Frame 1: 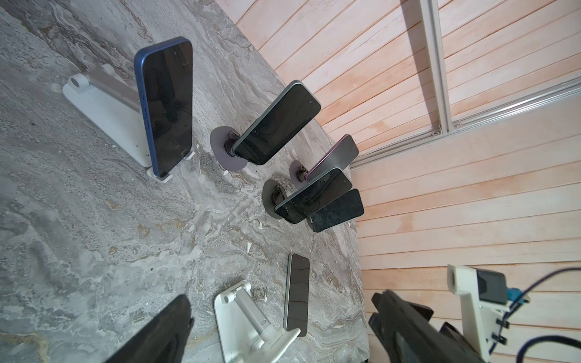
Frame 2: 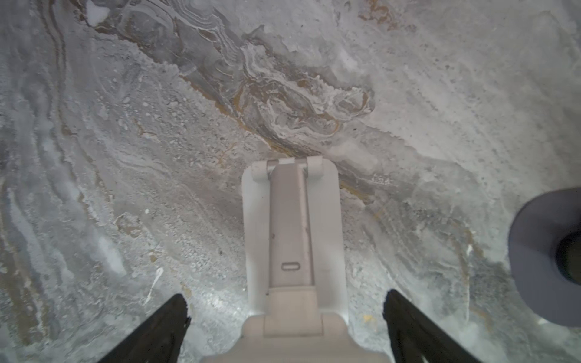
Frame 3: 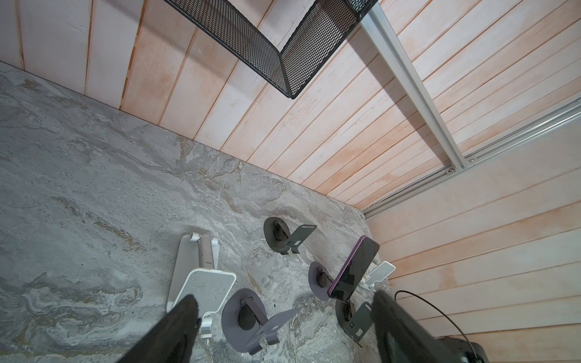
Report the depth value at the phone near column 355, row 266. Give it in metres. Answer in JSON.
{"estimate_m": 0.449}
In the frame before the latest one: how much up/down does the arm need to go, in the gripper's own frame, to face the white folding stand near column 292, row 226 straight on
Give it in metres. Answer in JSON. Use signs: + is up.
{"up_m": 0.025}
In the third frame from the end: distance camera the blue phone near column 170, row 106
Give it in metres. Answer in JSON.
{"estimate_m": 0.220}
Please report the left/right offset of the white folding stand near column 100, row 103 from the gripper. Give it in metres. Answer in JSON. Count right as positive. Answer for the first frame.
{"right_m": -0.213}
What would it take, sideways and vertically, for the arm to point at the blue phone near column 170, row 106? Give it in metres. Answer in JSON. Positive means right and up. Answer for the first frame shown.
{"right_m": -0.121, "up_m": 0.062}
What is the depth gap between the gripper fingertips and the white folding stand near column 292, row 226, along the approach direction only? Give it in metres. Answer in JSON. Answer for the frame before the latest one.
{"estimate_m": 0.023}
